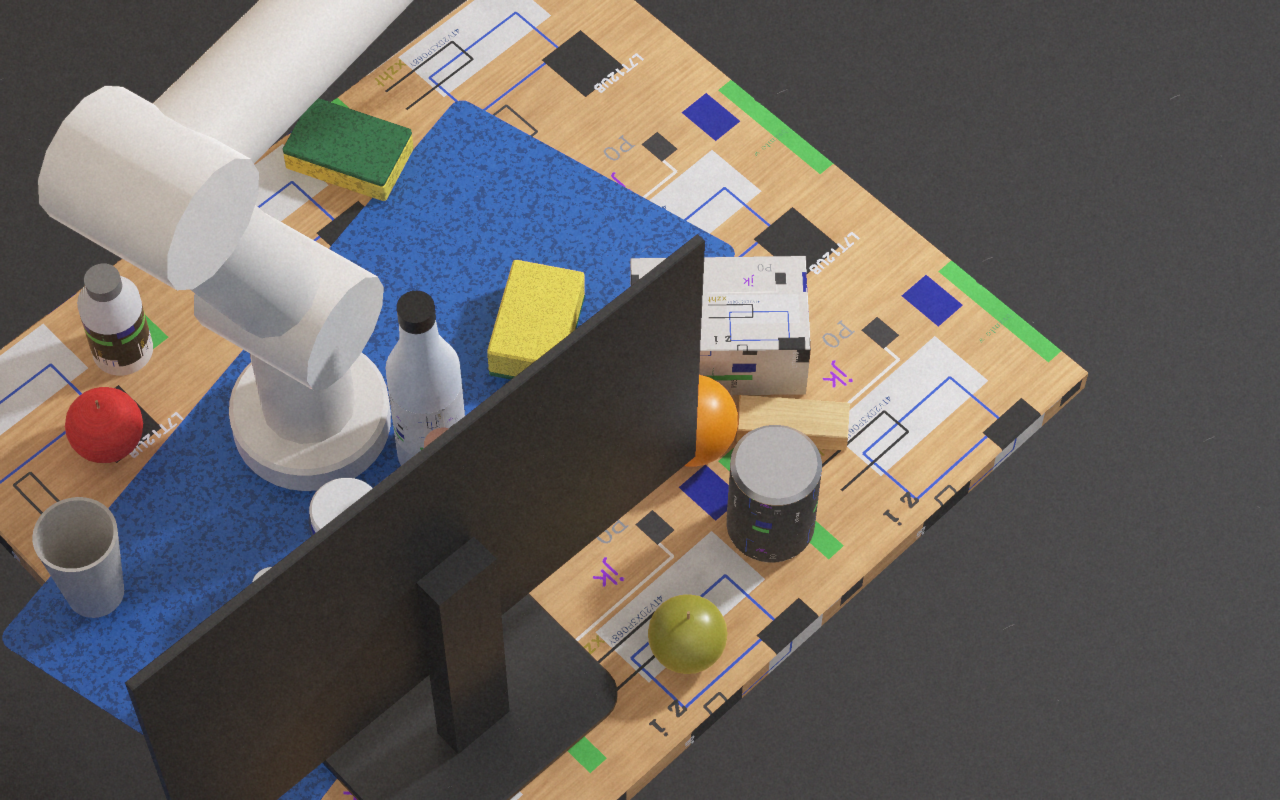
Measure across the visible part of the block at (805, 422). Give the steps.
Real span: about 9.4 cm
Edges: (738, 418), (848, 426)
Apparent span = sqrt((848 - 738)^2 + (426 - 418)^2) = 110 px
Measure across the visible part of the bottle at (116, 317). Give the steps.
Real span: about 5.1 cm
Edges: (84, 327), (143, 310)
Apparent span = sqrt((143 - 84)^2 + (327 - 310)^2) = 61 px
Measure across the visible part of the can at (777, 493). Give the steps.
Real span: about 7.2 cm
Edges: (728, 490), (818, 497)
Apparent span = sqrt((818 - 728)^2 + (497 - 490)^2) = 90 px
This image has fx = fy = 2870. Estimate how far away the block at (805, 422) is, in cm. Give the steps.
Depth = focal length * real span / apparent span = 2870 * 9.4 / 110 = 245.3 cm
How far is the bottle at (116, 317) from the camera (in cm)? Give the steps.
Depth = focal length * real span / apparent span = 2870 * 5.1 / 61 = 240.0 cm
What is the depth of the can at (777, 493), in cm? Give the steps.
Depth = focal length * real span / apparent span = 2870 * 7.2 / 90 = 229.6 cm
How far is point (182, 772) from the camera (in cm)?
199.6
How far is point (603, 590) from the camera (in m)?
2.37
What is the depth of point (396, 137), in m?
2.56
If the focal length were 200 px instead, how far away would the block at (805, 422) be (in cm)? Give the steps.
Depth = focal length * real span / apparent span = 200 * 9.4 / 110 = 17.1 cm
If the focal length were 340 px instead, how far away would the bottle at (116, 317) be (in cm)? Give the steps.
Depth = focal length * real span / apparent span = 340 * 5.1 / 61 = 28.4 cm
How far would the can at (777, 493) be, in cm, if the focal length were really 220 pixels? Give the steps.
Depth = focal length * real span / apparent span = 220 * 7.2 / 90 = 17.6 cm
